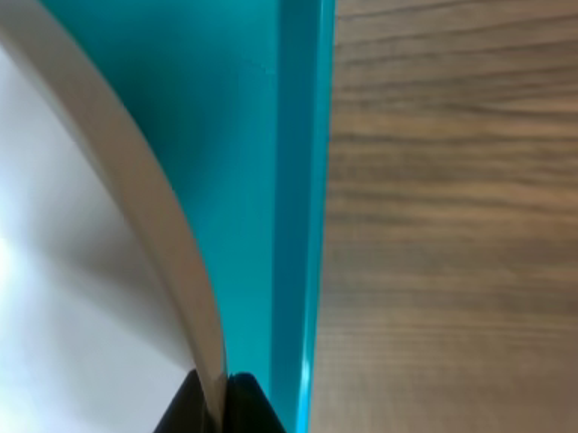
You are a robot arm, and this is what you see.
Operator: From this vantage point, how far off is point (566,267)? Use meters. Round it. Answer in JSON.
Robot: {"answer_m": 0.21}
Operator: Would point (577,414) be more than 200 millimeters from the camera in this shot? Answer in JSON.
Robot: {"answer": true}
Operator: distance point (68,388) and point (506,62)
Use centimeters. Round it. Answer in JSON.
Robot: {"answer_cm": 18}
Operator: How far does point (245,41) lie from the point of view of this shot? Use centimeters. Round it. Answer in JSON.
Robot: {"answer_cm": 17}
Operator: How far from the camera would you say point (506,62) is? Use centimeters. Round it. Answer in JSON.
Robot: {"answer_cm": 19}
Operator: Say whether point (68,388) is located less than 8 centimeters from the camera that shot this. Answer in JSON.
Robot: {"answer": false}
